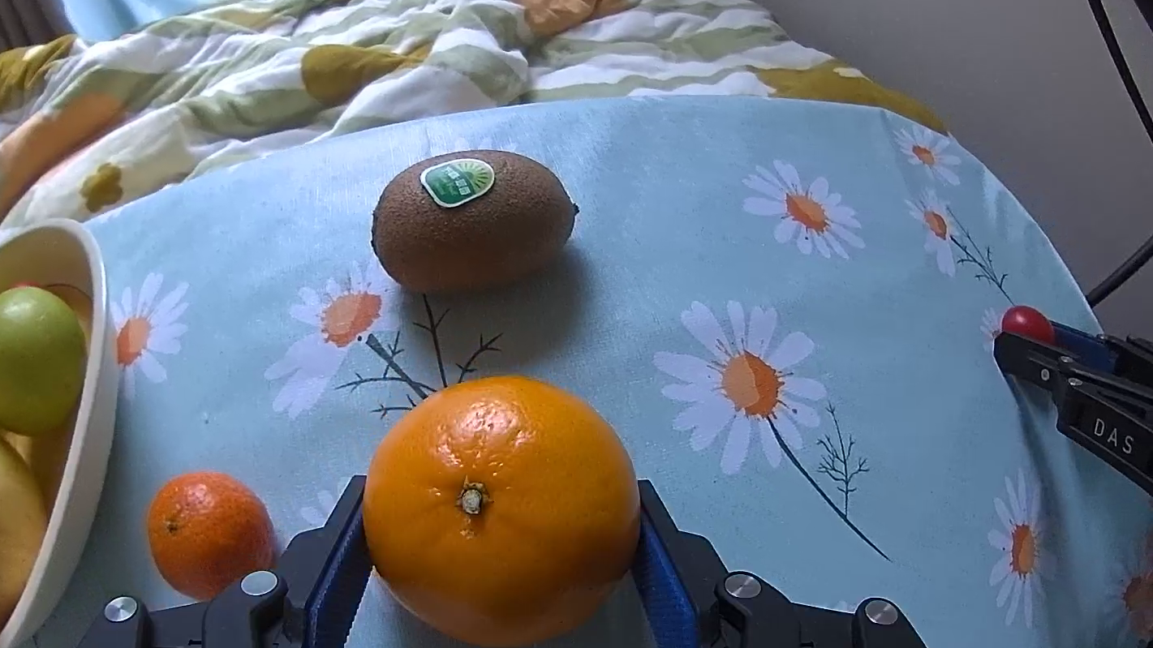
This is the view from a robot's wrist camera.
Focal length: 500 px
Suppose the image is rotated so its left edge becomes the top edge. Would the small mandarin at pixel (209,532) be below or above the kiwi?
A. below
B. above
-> B. above
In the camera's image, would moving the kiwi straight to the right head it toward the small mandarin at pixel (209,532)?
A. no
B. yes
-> A. no
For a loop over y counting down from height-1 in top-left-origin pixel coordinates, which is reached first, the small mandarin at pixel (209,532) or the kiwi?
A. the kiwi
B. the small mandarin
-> B. the small mandarin
